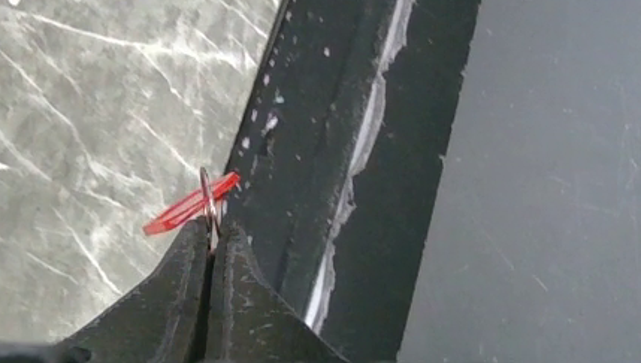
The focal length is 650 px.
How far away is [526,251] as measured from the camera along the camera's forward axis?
0.396 m

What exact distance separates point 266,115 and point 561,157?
18.8 cm

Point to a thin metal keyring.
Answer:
(208, 200)

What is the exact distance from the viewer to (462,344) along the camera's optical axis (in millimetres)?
371

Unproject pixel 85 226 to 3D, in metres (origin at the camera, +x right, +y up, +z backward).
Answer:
(-0.117, -0.022, -0.311)

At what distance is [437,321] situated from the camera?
0.367 meters

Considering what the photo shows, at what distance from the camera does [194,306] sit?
3.76 inches

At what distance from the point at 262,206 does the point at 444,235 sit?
4.23 inches

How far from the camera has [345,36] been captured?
37.8 centimetres

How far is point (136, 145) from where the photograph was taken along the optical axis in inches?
12.83

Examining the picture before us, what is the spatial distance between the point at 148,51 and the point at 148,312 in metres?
0.270

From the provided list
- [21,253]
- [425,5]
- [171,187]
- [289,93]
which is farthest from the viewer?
[425,5]

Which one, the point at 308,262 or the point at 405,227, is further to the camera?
the point at 405,227

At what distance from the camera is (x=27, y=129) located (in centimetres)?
30.7

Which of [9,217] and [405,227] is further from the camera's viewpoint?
[405,227]

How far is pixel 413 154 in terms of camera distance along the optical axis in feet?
1.240

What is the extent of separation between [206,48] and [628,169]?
0.278m

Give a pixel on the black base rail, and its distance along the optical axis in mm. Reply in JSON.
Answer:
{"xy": [368, 96], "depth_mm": 375}

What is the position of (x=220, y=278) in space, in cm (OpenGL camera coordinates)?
(-1.7, -1.6, -10.7)
